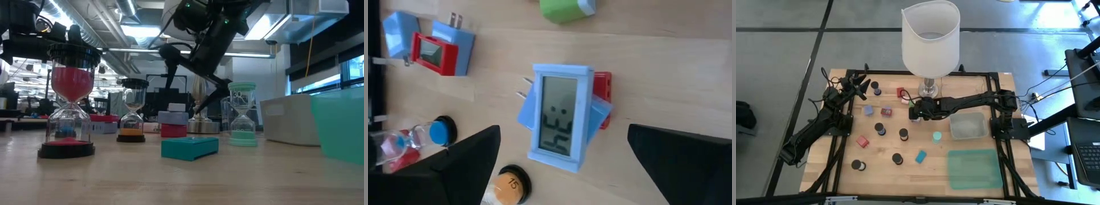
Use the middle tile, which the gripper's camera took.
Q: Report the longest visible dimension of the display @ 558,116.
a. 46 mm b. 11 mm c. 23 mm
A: a
